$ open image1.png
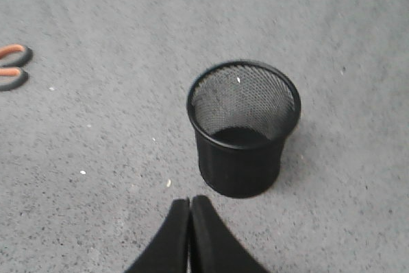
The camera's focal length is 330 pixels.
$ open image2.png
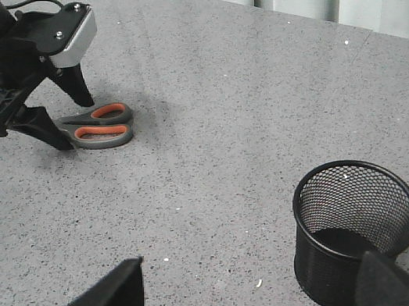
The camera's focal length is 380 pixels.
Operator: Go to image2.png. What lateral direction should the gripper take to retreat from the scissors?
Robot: Right.
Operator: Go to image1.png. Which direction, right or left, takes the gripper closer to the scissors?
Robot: Left.
